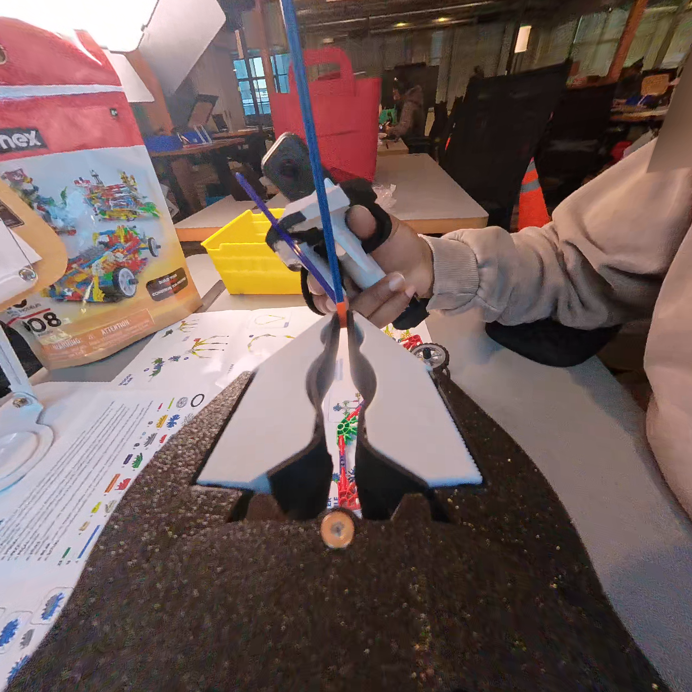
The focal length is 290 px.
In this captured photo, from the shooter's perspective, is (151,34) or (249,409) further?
(151,34)

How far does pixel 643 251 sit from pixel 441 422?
0.347 m

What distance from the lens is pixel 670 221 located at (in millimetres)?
261

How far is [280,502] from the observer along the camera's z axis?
6.9cm

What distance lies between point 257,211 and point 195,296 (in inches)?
15.73

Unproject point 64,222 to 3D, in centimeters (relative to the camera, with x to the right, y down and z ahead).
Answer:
(-35.2, -15.4, 36.3)

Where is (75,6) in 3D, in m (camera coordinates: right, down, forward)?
(-0.358, -0.449, 0.384)

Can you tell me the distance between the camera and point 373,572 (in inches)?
1.84

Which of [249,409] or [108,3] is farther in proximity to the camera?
[108,3]

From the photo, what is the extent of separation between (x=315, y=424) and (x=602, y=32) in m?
7.141

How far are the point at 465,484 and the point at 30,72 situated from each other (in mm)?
517

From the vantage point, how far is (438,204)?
2.389 feet

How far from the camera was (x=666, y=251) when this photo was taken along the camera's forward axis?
0.268 meters

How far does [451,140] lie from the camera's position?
1183 millimetres

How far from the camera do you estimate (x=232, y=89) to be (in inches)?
181.07

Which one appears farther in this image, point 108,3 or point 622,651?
point 108,3

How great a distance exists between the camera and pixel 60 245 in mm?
320

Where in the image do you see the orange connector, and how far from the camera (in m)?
(341, 309), 0.140 m
